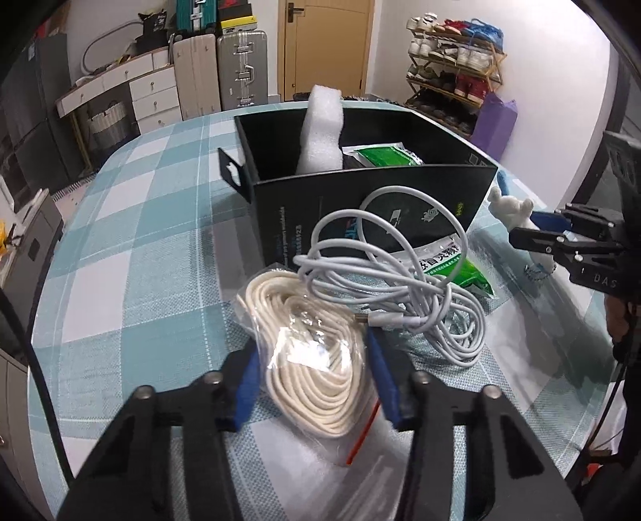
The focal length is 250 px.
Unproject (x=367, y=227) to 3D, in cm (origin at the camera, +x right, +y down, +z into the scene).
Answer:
(2.8, -2.3, 14.2)

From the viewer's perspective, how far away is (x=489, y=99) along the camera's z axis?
2.815 feet

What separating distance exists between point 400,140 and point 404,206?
135 mm

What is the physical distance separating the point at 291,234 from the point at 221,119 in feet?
1.32

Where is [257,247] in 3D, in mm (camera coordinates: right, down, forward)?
(-45, -14, 171)

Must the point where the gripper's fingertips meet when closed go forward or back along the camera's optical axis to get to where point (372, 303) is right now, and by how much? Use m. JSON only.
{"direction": "back", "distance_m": 0.020}

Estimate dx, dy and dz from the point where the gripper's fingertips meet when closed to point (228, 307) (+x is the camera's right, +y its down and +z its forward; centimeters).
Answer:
(-5.4, -1.0, 0.9)

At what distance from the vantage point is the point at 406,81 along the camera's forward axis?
163.0 centimetres

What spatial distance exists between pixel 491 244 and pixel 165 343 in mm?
275

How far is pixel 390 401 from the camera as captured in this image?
71 millimetres

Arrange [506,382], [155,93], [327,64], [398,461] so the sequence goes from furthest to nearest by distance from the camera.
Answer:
[327,64] → [155,93] → [506,382] → [398,461]

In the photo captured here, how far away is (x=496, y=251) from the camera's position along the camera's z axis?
18.7 cm

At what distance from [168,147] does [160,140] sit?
0.06 m

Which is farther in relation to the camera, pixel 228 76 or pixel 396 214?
pixel 228 76

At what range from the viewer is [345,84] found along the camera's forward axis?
2.02 metres

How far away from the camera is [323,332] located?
108 mm

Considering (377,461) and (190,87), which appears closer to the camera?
(377,461)

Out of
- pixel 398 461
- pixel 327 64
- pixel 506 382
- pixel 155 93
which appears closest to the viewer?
pixel 398 461

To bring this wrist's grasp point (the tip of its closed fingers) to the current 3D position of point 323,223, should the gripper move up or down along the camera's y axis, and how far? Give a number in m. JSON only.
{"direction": "up", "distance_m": 0.055}

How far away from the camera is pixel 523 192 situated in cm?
28.6

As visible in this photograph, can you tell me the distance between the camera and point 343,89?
2056 mm

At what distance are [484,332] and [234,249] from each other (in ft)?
0.59

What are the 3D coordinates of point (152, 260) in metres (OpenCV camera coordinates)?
(-0.129, -0.005, 0.158)

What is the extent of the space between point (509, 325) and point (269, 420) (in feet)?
0.57

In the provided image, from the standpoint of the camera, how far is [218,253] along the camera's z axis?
166mm

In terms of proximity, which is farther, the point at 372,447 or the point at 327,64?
the point at 327,64

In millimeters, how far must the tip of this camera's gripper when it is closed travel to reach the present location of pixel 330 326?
22
